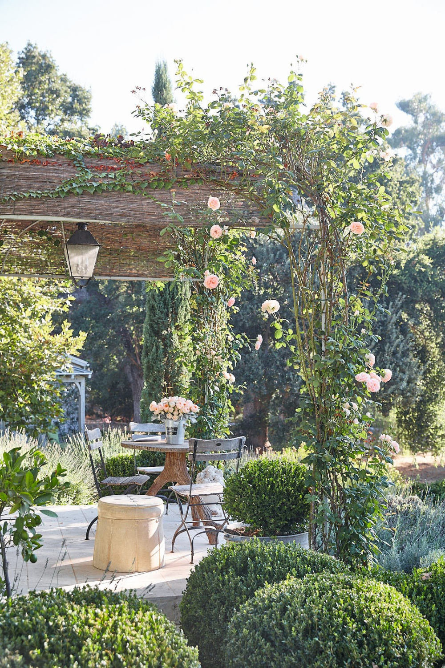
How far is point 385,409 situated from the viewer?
12.5m

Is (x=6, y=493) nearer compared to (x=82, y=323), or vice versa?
(x=6, y=493)

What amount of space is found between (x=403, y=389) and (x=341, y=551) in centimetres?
960

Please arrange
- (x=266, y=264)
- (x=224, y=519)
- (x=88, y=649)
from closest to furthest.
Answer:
(x=88, y=649) < (x=224, y=519) < (x=266, y=264)

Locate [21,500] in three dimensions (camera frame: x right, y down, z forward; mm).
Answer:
(-732, 607, 2039)

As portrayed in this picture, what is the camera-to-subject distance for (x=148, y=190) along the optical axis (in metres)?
3.94

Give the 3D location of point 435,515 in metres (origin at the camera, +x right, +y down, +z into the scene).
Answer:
(1.98, 1.68, 5.19)

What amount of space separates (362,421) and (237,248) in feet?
8.50

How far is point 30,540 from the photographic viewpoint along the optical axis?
2.09m

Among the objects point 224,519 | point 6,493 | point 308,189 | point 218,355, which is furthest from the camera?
point 218,355

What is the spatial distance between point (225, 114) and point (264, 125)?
307 millimetres

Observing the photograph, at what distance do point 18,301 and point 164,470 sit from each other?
2.81 metres

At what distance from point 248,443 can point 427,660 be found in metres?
12.6

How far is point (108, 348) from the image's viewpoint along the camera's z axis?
57.4 feet

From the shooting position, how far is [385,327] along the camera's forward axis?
40.4 feet

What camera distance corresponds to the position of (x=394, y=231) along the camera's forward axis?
11.8 ft

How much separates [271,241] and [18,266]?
8674mm

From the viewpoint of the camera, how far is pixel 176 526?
5344 millimetres

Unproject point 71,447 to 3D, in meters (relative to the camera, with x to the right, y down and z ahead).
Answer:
(-2.36, 1.77, 8.75)

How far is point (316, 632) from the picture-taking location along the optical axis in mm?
2008

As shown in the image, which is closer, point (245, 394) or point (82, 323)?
point (245, 394)

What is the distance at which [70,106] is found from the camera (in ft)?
63.0

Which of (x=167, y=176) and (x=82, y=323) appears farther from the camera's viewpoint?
(x=82, y=323)
